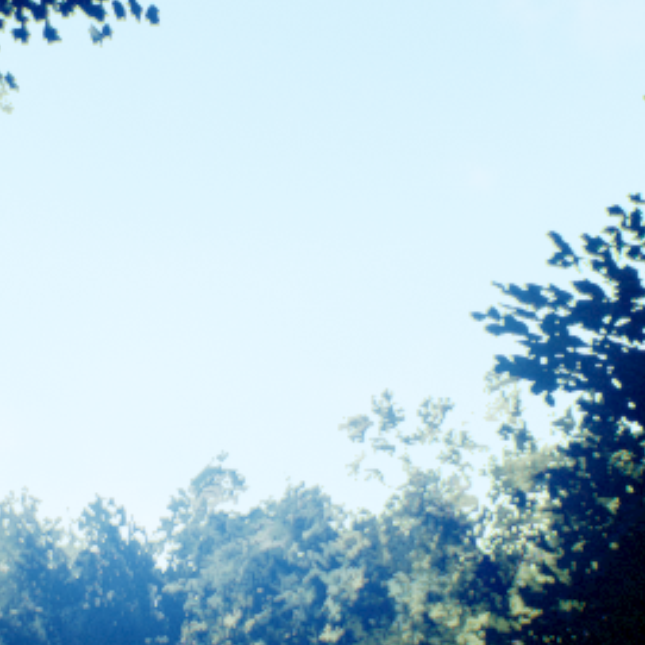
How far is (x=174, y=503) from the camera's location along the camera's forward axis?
225 feet

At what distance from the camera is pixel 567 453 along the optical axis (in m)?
6.96

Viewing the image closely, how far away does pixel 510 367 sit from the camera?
6.28 m

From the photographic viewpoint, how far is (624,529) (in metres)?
5.50

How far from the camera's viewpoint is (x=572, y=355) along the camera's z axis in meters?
6.42

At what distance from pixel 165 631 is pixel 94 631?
20.4ft

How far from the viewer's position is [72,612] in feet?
214

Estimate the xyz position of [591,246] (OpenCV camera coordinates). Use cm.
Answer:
(203, -58, 680)

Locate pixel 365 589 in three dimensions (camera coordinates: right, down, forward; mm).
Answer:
(2787, 21334, 61651)

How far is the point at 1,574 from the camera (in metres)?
55.2

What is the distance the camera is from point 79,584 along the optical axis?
6486cm

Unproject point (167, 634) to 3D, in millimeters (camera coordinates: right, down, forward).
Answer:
(-13947, 27799, 64829)

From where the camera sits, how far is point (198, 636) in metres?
65.3
